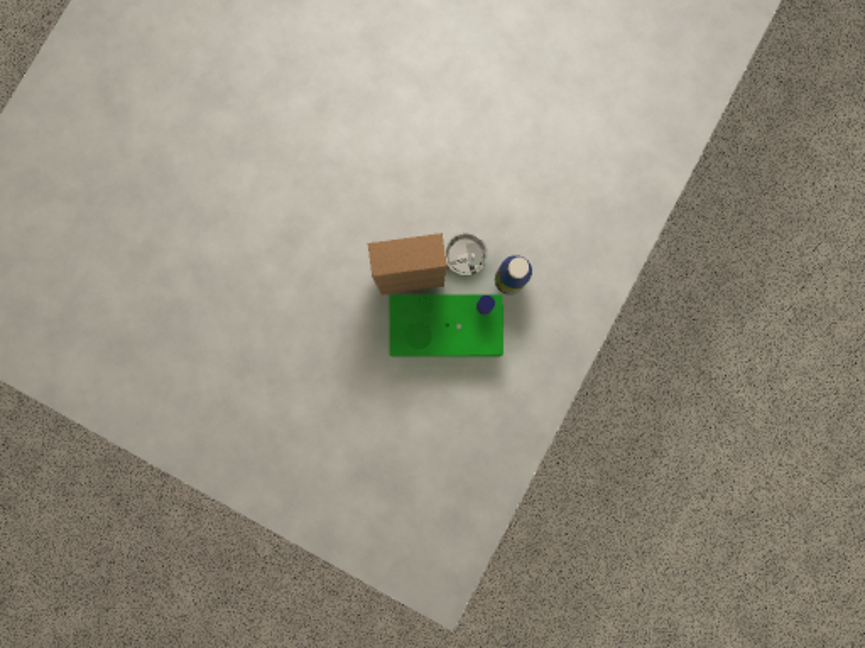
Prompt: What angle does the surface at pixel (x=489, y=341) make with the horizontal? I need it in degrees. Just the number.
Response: 0

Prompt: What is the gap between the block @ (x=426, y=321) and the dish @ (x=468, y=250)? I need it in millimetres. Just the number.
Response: 37

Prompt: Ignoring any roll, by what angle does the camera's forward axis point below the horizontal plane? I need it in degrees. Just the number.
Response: 85

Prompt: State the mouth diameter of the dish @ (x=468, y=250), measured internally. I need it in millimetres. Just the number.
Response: 66

